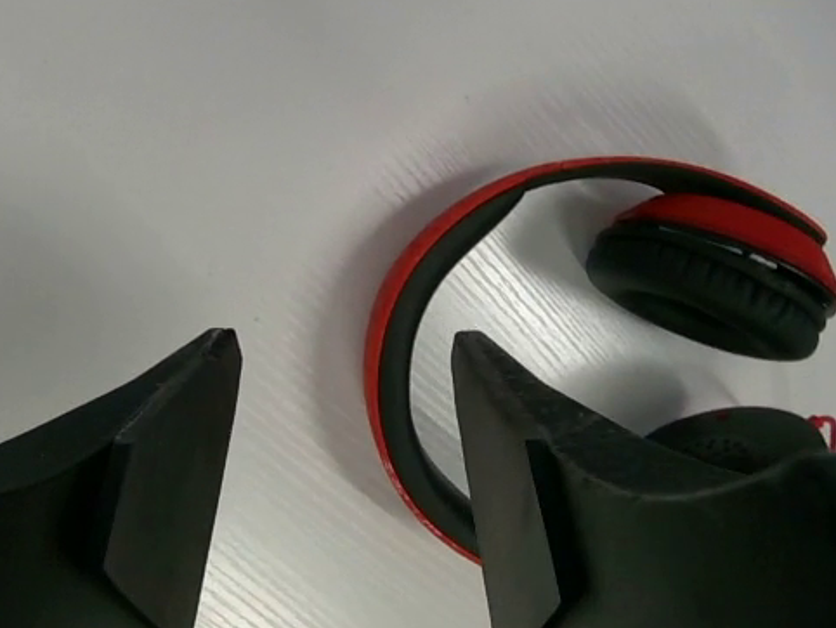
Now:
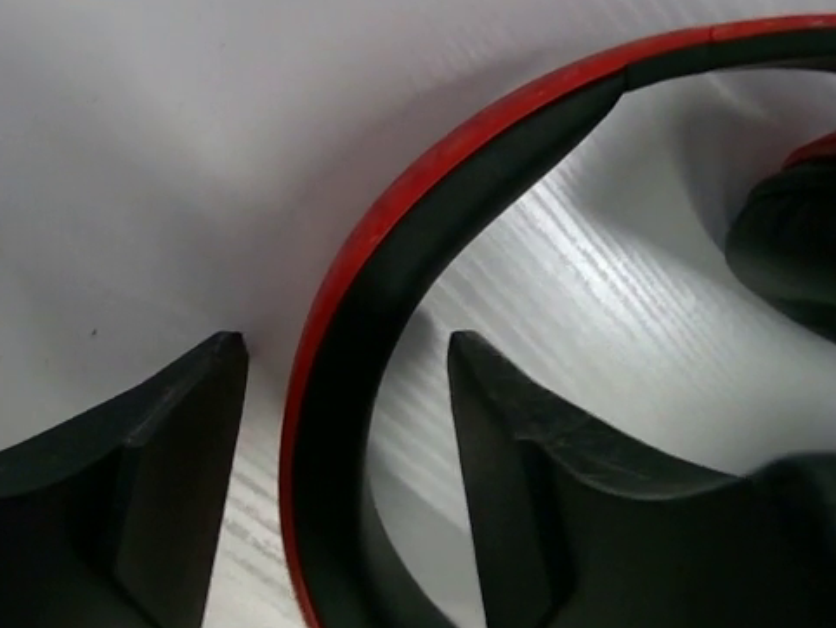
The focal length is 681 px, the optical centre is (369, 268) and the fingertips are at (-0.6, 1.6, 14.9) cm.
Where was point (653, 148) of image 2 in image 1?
[545, 216]
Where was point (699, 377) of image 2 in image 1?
[583, 346]
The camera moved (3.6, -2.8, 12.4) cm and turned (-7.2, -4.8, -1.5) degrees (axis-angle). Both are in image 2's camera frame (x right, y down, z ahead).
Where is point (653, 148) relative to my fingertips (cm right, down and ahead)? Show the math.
Match in image 1: (545, 216)
Lens distortion: small
Corrected for the turn = (545, 216) rotated by (7.2, 4.8, 1.5) degrees = (614, 132)
Shift in x = 614 - 653 = -39 px
Pixels from centre = 614 - 369 = 245 px
Depth = (focal length * move right - pixels from centre * move ahead) / shift = (681 * 3.6 - 245 * 12.4) / (-39) = (2451.6 - 3038) / (-39) = -586.4 / (-39) = 15.0 cm
Right of the camera = (x - centre x) * depth / focal length = (653 - 369) * 15.0 / 681 = 6.3 cm
Down from the camera = (y - centre y) * depth / focal length = (148 - 268) * 15.0 / 681 = -2.6 cm
Offset = (right, down, depth) - fingertips = (6.3, -2.6, 15.0) - (-0.6, 1.6, 14.9) = (6.9, -4.2, 0.1) cm
Is that point where the fingertips would close? no
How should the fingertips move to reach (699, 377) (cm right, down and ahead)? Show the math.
Match in image 1: (583, 346)
Lens distortion: small
Corrected for the turn = (583, 346) rotated by (7.2, 4.8, 1.5) degrees = (645, 268)
Shift in y = 268 - 377 = -109 px
Pixels from centre = 268 - 268 = 0 px
Depth = (focal length * move down - pixels from centre * move ahead) / shift = (681 * (-2.8) - 0 * 12.4) / (-109) = (-1906.8 - 0) / (-109) = -1906.8 / (-109) = 17.5 cm
Right of the camera = (x - centre x) * depth / focal length = (699 - 369) * 17.5 / 681 = 8.5 cm
Down from the camera = (y - centre y) * depth / focal length = (377 - 268) * 17.5 / 681 = 2.8 cm
Offset = (right, down, depth) - fingertips = (8.5, 2.8, 17.5) - (-0.6, 1.6, 14.9) = (9.1, 1.2, 2.6) cm
Is that point where the fingertips would close? no
